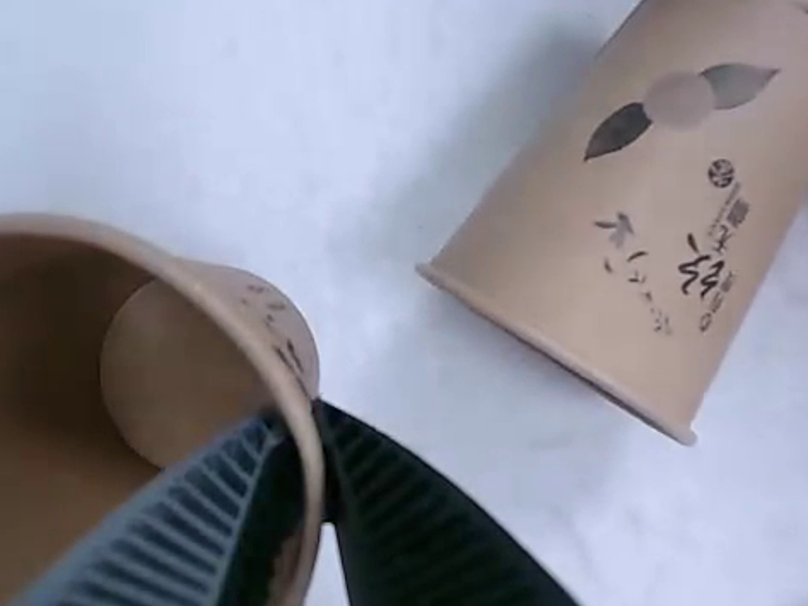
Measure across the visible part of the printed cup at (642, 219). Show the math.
Actual size ≈ 8.5 cm
Edge pixels: (552, 357), (785, 1)
Apparent size = √((785 − 552)² + (357 − 1)²) = 425 px
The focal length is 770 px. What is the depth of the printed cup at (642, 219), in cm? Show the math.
Distance = focal length × actual size / apparent size = 770 × 8.5 / 425 = 15.4 cm
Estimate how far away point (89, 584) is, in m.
0.090
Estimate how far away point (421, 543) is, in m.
0.101
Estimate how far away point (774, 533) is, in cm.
19.6
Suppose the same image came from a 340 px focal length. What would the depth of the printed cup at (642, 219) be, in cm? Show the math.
Distance = focal length × actual size / apparent size = 340 × 8.5 / 425 = 6.8 cm
